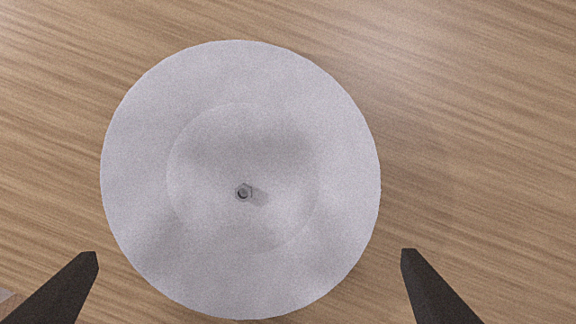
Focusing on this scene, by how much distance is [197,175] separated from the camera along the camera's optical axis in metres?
0.415

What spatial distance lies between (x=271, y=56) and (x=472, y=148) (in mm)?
167

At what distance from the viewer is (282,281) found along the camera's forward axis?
41.1cm

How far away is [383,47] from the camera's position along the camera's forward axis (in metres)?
0.389

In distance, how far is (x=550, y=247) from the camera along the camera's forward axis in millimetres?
399

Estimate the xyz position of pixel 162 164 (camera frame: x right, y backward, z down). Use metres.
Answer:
(-0.101, -0.416, 0.002)

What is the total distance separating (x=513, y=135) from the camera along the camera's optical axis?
389 mm

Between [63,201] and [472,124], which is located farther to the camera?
[63,201]

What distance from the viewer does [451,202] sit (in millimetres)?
401

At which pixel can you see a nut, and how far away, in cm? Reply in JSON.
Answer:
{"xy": [239, 196], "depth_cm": 41.0}

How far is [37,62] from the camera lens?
1.375ft

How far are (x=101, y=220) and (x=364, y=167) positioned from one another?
224mm

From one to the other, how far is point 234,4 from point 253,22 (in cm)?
2.0

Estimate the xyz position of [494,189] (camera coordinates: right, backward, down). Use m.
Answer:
(0.158, -0.396, 0.021)

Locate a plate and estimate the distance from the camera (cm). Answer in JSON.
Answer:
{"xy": [225, 144], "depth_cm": 40.9}

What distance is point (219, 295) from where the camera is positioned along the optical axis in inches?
16.32

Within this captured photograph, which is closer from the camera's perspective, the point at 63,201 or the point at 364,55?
the point at 364,55

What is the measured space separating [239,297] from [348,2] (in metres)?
0.244

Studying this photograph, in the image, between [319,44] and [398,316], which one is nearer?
[319,44]
